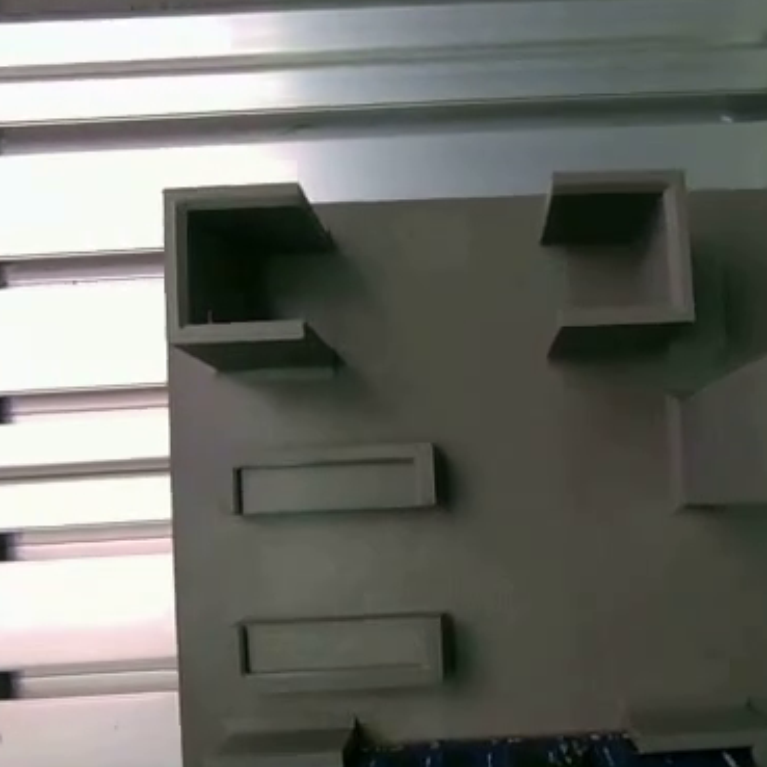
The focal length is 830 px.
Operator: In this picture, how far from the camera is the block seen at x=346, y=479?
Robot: 22.2 centimeters.
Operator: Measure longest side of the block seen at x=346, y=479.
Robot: 5.4 centimeters.
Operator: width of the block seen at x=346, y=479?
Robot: 1.7 centimeters.
